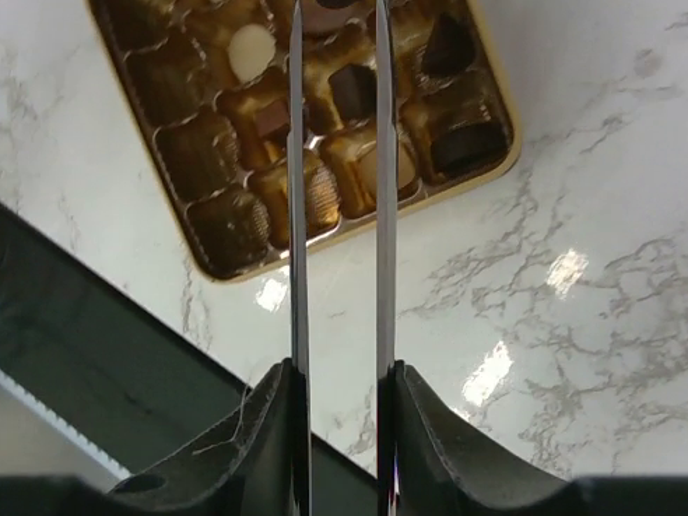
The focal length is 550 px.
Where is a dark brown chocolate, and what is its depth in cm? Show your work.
Position in the image: (351, 83)
Endpoints: (348, 65), (362, 117)
Apparent size = √((362 − 348)² + (117 − 65)²) = 54 px
Real size ≈ 2.6 cm
Distance from the camera = focal length × real size ÷ apparent size = 550 × 2.6 ÷ 54 = 26.5 cm
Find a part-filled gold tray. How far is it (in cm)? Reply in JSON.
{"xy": [193, 32], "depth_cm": 29.3}
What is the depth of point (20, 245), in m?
0.401
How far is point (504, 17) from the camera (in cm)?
27.8
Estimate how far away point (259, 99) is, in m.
0.288
